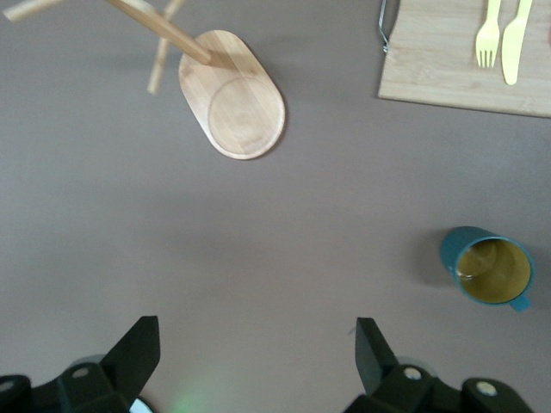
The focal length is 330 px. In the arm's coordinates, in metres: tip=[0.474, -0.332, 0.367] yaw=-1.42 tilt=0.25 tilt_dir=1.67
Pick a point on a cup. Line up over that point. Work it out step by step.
Cup: at (492, 267)
Spot straight below the gripper: (329, 231)
Offset right in the image: about 0.224 m
Offset up in the image: about -0.044 m
Image right, in the arm's axes = (cos(yaw), sin(yaw)) = (cos(-1.42), sin(-1.42)) = (0.150, -0.989)
Image up, in the arm's axes = (-sin(yaw), cos(yaw)) = (0.989, 0.150)
Move = offset right * image right + offset up * image up = 0.224 * (0.150, -0.989) + (-0.044) * (0.989, 0.150) = (-0.010, -0.228) m
New position = tip + move = (0.474, -0.332) + (-0.010, -0.228) = (0.464, -0.560) m
Length of the move = sqrt((-0.010)^2 + (-0.228)^2) = 0.228 m
Lined up before the move (within 0.02 m)? 0.228 >= 0.02, so no
